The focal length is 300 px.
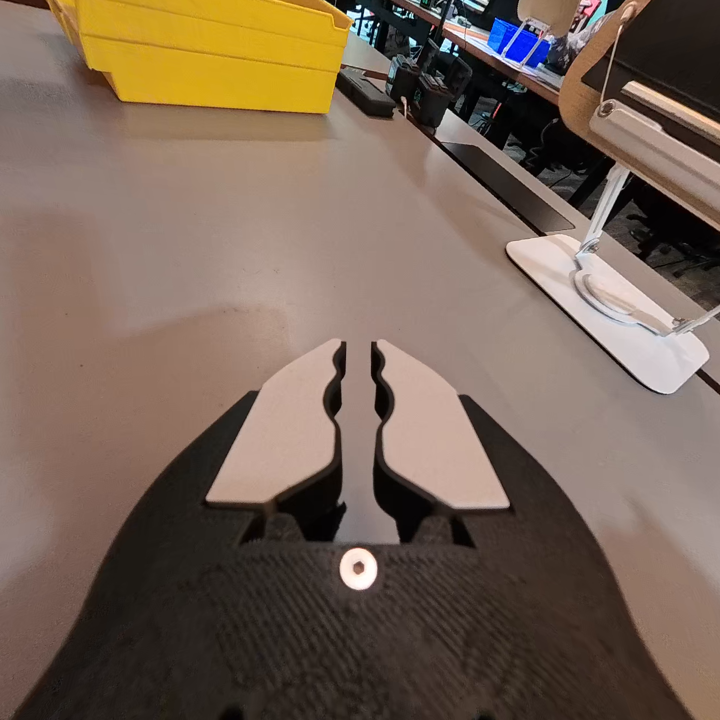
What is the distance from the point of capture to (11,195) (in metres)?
0.213

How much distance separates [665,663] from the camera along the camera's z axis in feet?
0.511

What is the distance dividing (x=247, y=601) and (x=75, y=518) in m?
0.134

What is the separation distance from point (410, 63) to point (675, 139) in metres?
0.550

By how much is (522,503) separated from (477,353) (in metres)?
0.200

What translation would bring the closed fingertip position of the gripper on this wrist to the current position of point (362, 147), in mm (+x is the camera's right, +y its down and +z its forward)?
(4, -290, 277)

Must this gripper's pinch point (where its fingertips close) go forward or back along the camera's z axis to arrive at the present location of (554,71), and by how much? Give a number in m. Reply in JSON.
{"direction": "forward", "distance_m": 1.671}

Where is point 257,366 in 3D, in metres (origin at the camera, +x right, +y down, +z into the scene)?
(-0.064, 0.004, 0.190)

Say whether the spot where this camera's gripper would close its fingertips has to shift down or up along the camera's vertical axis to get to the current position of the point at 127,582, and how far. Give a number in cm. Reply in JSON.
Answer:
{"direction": "down", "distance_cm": 4.5}

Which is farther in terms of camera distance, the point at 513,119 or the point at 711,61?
the point at 513,119

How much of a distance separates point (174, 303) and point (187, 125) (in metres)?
0.264

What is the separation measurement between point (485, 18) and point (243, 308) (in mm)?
3775

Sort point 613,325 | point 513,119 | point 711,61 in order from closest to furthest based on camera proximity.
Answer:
1. point 711,61
2. point 613,325
3. point 513,119

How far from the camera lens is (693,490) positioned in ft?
0.749

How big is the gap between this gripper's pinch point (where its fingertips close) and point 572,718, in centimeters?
12.3

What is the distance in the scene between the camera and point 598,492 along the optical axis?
205mm

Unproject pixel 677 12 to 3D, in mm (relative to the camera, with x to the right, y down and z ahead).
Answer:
(233, -256, 222)

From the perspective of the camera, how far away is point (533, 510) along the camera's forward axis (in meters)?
0.064

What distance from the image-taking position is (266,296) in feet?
0.736

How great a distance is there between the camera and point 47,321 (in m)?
0.171

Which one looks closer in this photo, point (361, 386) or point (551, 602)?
point (551, 602)

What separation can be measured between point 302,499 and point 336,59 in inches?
21.09

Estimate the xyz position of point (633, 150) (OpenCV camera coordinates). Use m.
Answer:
(0.217, -0.166, 0.240)

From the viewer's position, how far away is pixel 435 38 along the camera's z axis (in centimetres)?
168.5

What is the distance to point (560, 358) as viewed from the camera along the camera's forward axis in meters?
0.277

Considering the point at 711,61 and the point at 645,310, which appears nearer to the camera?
the point at 711,61

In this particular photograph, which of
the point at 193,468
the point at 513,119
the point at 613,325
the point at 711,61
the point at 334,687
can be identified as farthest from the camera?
the point at 513,119
